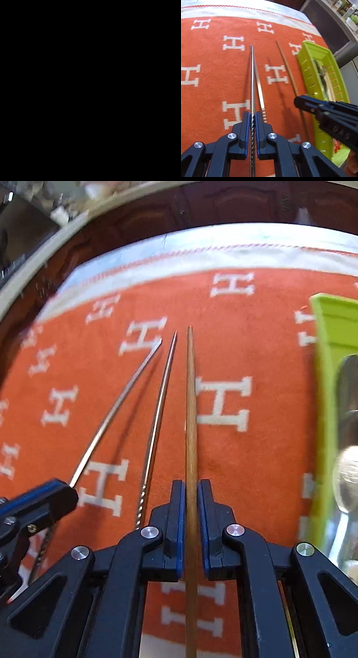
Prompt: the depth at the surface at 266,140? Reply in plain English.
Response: It's 7.8 centimetres away.

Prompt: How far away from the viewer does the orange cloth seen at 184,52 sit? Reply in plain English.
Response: Roughly 16.2 centimetres.

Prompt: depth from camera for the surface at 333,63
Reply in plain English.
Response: 28.3 centimetres from the camera.

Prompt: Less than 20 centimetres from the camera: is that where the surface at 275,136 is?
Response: yes

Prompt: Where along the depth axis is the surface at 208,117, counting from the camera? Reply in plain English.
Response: Estimated at 14.7 centimetres.

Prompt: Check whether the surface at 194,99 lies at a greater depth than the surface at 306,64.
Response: no

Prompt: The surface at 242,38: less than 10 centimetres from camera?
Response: no

